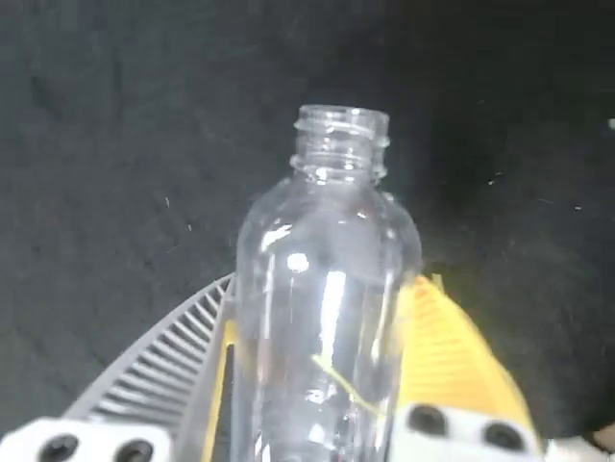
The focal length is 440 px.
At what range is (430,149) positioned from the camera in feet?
0.474

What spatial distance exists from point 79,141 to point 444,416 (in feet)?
0.509

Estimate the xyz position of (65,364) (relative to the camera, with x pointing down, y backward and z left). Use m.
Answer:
(0.064, -0.203, 0.107)

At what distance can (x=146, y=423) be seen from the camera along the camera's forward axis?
80mm

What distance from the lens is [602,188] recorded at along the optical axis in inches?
5.45

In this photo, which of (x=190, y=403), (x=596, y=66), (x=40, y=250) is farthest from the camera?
(x=40, y=250)

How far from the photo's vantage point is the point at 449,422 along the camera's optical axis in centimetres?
7.7

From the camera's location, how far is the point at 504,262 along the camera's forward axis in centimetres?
15.1

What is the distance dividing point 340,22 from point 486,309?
4.32 inches

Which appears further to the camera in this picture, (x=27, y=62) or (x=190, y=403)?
(x=27, y=62)

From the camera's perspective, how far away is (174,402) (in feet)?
0.283

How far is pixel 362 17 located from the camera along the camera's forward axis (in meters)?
0.137

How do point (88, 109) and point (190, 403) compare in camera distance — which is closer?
point (190, 403)

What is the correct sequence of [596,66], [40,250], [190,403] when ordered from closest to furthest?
1. [190,403]
2. [596,66]
3. [40,250]

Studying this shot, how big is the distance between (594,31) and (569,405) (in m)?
0.129

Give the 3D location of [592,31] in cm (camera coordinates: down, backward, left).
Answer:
(-5.6, -12.5, -8.5)

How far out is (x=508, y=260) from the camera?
0.493ft

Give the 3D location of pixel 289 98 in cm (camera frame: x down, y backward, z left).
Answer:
(-4.3, -14.9, 0.2)

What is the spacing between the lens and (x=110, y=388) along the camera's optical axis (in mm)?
85

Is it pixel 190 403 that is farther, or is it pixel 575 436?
pixel 575 436

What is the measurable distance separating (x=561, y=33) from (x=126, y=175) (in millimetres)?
153

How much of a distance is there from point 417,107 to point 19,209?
0.161 metres

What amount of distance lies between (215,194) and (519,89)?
0.107 m
